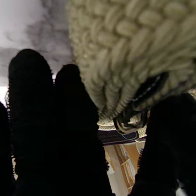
As far as I can tell, the point at column 7, row 35 is 3.0 inches from the camera.
As far as I can tell, the point at column 17, row 89 is 2.9 inches from the camera.
As far as I can tell, the point at column 13, row 3 is 2.5 inches from the camera.
As far as I can tell, the point at column 104, row 137 is 14.9 inches from the camera.
